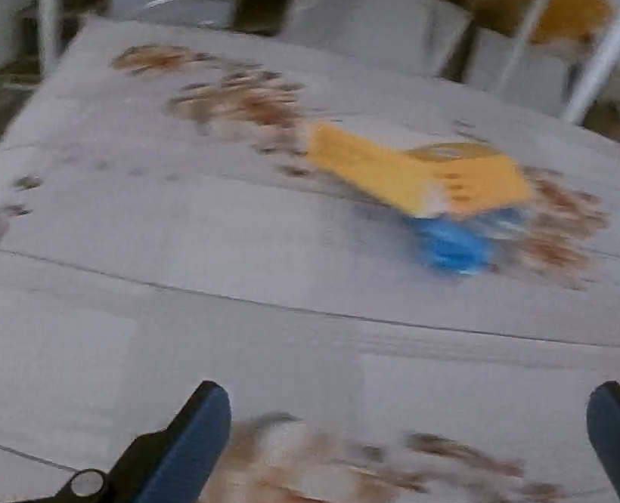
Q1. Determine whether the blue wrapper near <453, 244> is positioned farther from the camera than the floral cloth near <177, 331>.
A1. yep

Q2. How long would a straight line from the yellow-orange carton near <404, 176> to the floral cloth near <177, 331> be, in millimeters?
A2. 140 mm

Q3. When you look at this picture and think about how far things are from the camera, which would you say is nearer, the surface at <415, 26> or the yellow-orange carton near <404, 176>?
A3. the yellow-orange carton near <404, 176>

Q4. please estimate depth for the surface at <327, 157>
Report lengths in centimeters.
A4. 30.2 cm

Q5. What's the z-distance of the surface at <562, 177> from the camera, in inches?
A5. 15.5 in

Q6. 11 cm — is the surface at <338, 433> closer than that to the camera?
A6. nope

